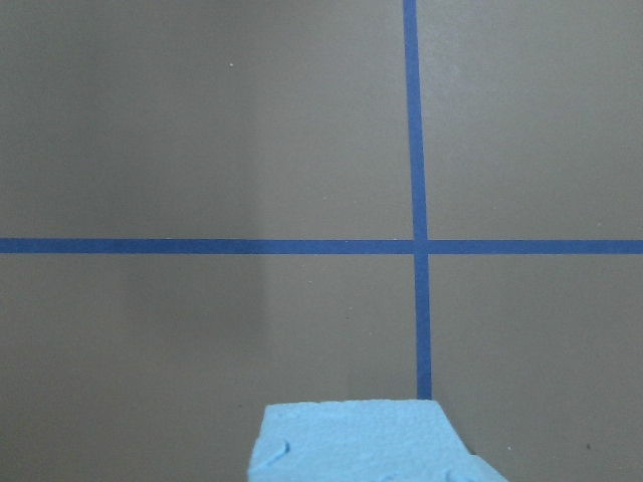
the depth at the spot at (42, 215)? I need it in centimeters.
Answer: 30.6
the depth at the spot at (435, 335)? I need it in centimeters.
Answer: 31.5
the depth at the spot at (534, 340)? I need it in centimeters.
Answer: 31.9
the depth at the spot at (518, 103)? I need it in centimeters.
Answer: 33.9
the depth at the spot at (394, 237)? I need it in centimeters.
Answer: 32.1
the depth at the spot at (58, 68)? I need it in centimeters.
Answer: 31.8
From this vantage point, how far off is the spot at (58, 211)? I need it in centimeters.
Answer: 30.7
